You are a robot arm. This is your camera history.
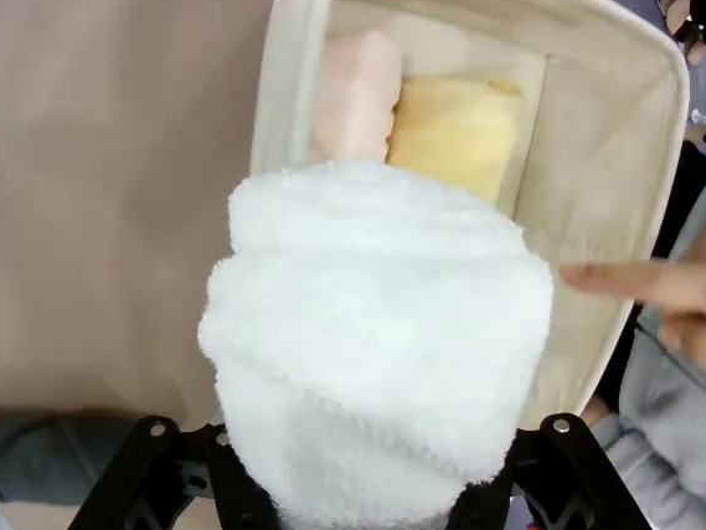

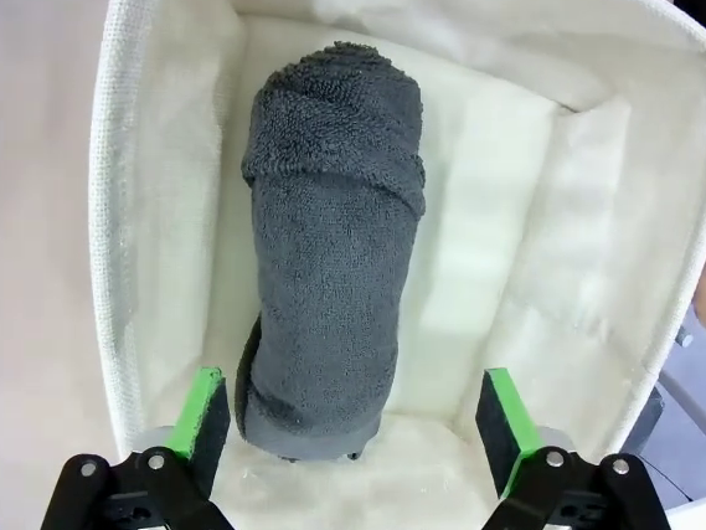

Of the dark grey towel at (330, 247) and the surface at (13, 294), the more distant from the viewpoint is the surface at (13, 294).
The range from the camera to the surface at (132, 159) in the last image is 0.125m.
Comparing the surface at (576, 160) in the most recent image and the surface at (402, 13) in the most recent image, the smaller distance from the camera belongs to the surface at (402, 13) in the most recent image.
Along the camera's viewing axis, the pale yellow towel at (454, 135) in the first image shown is 0.244m out.
